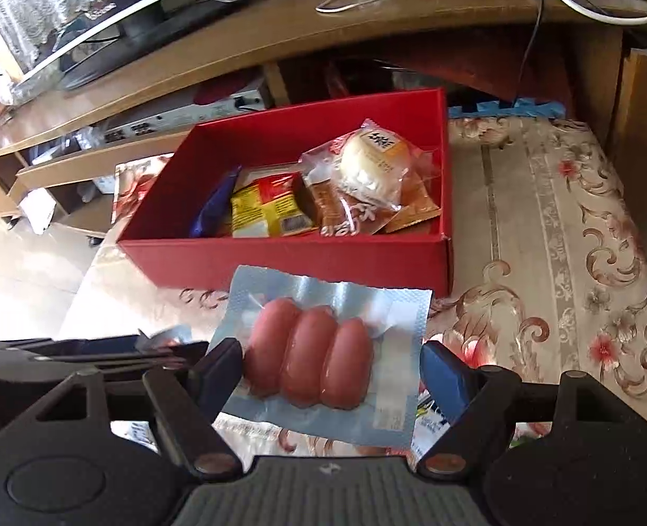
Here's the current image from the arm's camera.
Need depth of the spot at pixel 49,313 from the camera. Give it in centimeters. Digits only.
86.1

At which pixel can you see the smooth pink sausages, and how far away, in centimeters? Answer "None" if you can't see it.
310,358, 13.3 centimeters

how far away is the red box seen at 284,258 from the camera in this shot
Give it in centimeters. Digits only. Answer "None" if you can't see it.
27.5

Is a floral cloth in the frame?
yes

Locate a wooden shelf and estimate the distance from the camera (centimeters). Answer "None" if you can't see it.
231,38, 42.4 centimeters

